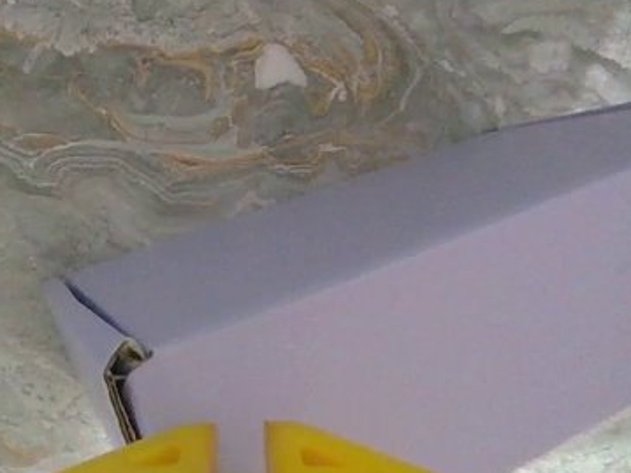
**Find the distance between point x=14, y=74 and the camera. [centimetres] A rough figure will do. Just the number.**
22

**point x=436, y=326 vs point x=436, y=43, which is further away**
point x=436, y=43

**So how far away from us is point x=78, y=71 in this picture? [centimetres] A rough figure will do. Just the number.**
23

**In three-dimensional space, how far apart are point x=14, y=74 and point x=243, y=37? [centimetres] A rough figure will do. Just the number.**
9

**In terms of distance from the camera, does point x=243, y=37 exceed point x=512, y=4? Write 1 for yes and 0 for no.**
0

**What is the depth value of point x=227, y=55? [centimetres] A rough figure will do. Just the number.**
26

